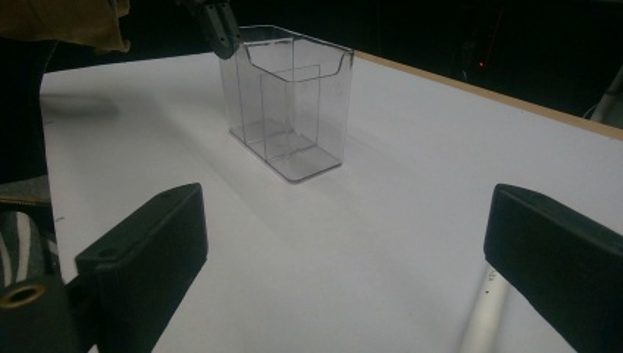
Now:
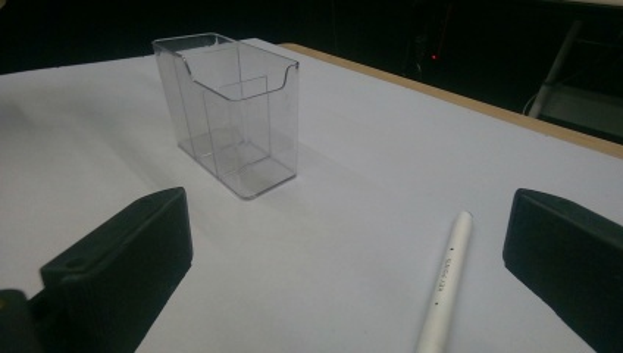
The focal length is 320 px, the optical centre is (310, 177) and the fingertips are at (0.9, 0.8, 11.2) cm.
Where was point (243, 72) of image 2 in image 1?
[296, 61]
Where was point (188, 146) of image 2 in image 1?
[240, 132]
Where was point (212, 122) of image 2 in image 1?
[266, 108]
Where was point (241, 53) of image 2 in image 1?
[296, 44]
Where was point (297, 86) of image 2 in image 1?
[350, 73]
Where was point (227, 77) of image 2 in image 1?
[282, 64]
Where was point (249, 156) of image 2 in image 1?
[297, 144]
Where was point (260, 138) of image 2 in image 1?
[309, 128]
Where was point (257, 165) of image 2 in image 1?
[305, 152]
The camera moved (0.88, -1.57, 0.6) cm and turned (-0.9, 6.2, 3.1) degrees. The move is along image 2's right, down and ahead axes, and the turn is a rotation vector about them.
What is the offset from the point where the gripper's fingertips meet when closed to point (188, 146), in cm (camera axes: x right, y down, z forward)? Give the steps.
Match in image 1: (240, 132)
Lens distortion: small
With the camera's turn undone = (240, 132) rotated by (0.9, -6.2, -3.1) degrees = (200, 130)
Disparity in y = 130 − 146 = -16 px
Pixels from centre = 130 − 177 = -47 px
Depth = (focal length × move down − pixels from centre × move ahead) / disparity = (320 × (-1.57) − (-47) × 0.6) / (-16) = (-502.4 − (-28.2)) / (-16) = -474.2 / (-16) = 29.6 cm
Right of the camera = (x − centre x) × depth / focal length = (188 − 310) × 29.6 / 320 = -11.3 cm
Down from the camera = (y − centre y) × depth / focal length = (146 − 177) × 29.6 / 320 = -2.9 cm
Offset = (right, down, depth) − fingertips = (-11.3, -2.9, 29.6) − (0.9, 0.8, 11.2) = (-12.2, -3.7, 18.4) cm
Between the fingers? no
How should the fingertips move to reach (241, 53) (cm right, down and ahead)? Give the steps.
Match in image 1: (296, 44)
Lens distortion: small
With the camera's turn undone = (296, 44) rotated by (0.9, -6.2, -3.1) degrees = (253, 38)
Disparity in y = 38 − 53 = -15 px
Pixels from centre = 38 − 177 = -139 px
Depth = (focal length × move down − pixels from centre × move ahead) / disparity = (320 × (-1.57) − (-139) × 0.6) / (-15) = (-502.4 − (-83.4)) / (-15) = -419 / (-15) = 27.9 cm
Right of the camera = (x − centre x) × depth / focal length = (241 − 310) × 27.9 / 320 = -6.0 cm
Down from the camera = (y − centre y) × depth / focal length = (53 − 177) × 27.9 / 320 = -10.8 cm
Offset = (right, down, depth) − fingertips = (-6.0, -10.8, 27.9) − (0.9, 0.8, 11.2) = (-6.9, -11.6, 16.7) cm
Between the fingers? no
